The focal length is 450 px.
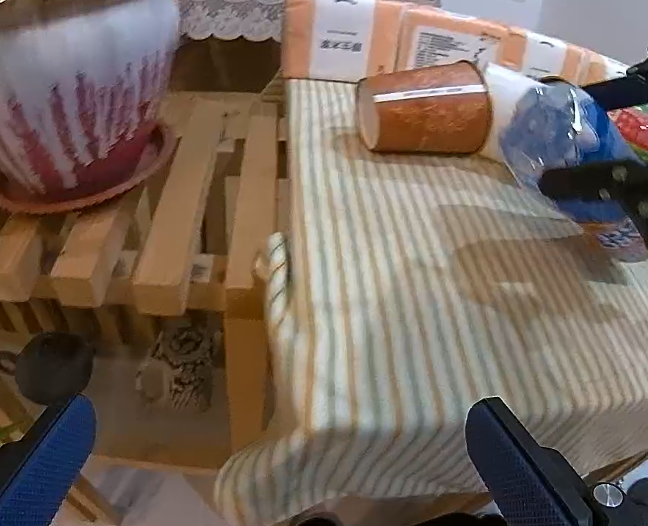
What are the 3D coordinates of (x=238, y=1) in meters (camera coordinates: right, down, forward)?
(-0.190, -0.623, 0.934)

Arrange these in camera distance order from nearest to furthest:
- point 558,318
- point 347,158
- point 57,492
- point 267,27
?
point 57,492
point 558,318
point 347,158
point 267,27

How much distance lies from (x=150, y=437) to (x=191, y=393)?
92 mm

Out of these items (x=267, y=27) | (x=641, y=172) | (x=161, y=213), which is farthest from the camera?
(x=267, y=27)

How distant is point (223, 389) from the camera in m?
0.576

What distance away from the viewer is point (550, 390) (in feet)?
0.618

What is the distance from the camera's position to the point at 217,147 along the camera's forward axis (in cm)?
35.1

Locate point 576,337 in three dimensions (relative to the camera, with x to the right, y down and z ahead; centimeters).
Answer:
(13.8, 4.0, 21.6)

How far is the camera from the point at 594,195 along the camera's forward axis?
17.8 cm

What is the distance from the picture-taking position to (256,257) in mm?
257

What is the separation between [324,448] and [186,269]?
0.437ft

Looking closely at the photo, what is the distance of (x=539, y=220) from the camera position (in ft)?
0.949

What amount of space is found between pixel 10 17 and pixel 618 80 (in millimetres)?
321

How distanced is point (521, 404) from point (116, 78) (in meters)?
0.259

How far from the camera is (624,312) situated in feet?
0.772

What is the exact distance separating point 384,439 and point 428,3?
1092 mm

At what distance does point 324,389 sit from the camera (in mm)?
176

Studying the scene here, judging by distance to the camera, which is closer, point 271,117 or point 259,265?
point 259,265

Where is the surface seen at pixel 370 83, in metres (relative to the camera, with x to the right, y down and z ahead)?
(0.033, -0.121, 0.290)

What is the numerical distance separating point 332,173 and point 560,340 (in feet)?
0.571

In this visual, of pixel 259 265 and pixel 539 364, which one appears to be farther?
pixel 259 265

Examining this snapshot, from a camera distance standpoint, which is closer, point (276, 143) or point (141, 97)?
point (141, 97)

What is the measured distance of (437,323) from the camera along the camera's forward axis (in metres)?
0.210
